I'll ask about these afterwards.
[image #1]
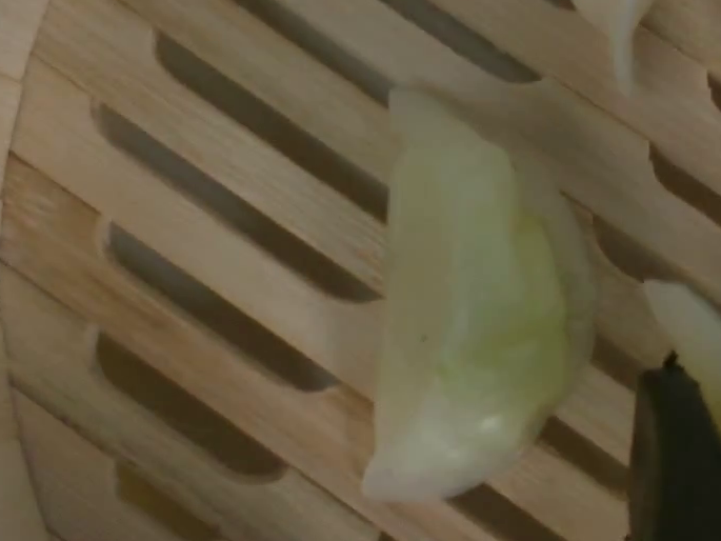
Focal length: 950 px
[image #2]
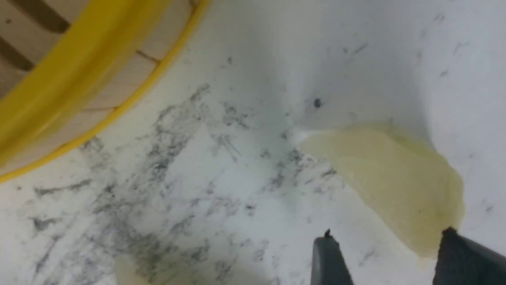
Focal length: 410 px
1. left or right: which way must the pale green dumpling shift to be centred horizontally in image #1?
left
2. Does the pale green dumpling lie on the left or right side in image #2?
right
